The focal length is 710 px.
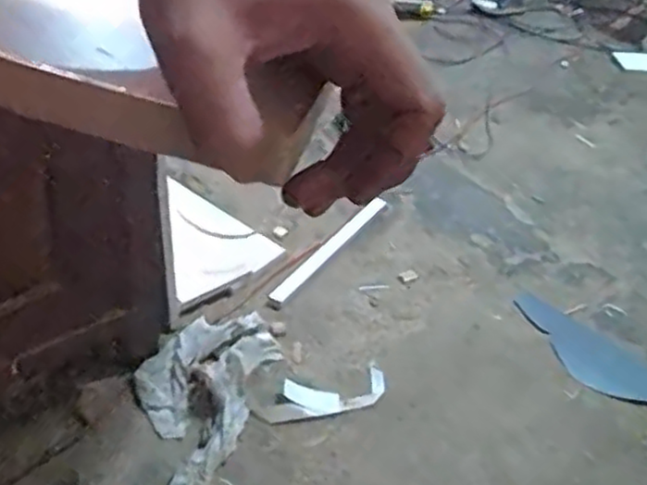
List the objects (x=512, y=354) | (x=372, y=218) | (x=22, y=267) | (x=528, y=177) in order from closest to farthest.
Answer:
(x=22, y=267) < (x=512, y=354) < (x=372, y=218) < (x=528, y=177)

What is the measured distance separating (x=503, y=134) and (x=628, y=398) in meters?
0.99

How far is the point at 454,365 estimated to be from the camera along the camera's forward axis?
1302 millimetres

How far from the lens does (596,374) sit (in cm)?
131.7

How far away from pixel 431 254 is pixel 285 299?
1.157 ft

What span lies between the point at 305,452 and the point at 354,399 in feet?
0.45

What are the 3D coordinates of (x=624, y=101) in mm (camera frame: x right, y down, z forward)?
(989, -464, 2330)

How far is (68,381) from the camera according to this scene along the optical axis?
1127mm

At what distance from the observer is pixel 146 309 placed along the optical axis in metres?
1.20

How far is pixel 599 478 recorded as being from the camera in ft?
3.76

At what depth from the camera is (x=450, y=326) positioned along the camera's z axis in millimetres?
1375

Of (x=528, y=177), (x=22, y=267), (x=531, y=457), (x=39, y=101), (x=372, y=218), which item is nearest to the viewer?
(x=39, y=101)

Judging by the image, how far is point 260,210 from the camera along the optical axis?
156.2 centimetres

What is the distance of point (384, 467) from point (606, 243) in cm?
88.1

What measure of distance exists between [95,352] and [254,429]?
11.38 inches

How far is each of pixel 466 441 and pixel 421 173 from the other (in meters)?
0.81

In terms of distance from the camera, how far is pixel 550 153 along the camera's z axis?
2.01m

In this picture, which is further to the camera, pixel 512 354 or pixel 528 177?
pixel 528 177

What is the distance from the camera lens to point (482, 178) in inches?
73.72

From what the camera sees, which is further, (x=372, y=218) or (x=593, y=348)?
(x=372, y=218)

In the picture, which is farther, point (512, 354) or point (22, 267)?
point (512, 354)

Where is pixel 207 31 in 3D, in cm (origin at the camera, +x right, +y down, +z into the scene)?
(-3.8, -6.9, 23.6)

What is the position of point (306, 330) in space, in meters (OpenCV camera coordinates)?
(-0.031, 0.164, 1.326)
